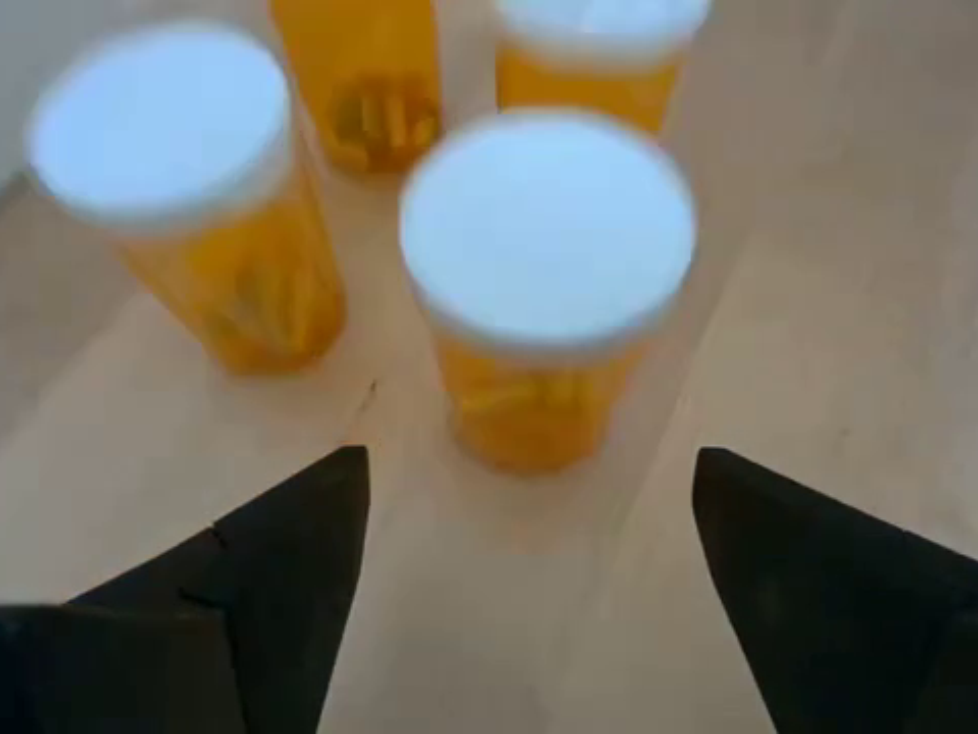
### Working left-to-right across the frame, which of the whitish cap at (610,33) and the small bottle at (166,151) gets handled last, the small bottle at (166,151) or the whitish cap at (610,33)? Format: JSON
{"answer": "the whitish cap"}

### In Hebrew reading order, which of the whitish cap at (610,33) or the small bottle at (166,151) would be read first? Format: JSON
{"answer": "the whitish cap"}

